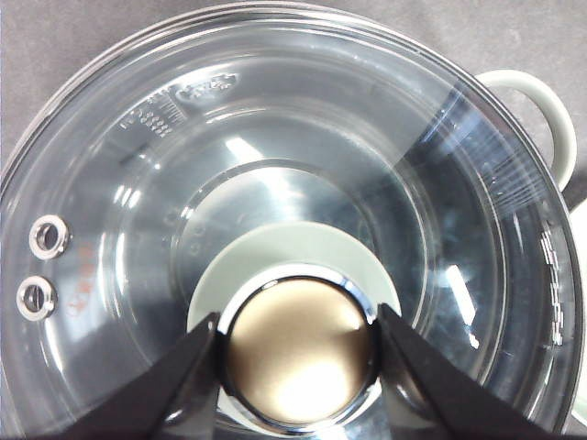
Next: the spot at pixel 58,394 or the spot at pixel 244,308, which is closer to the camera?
the spot at pixel 244,308
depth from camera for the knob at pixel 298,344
0.104 m
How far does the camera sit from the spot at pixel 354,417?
0.074 m
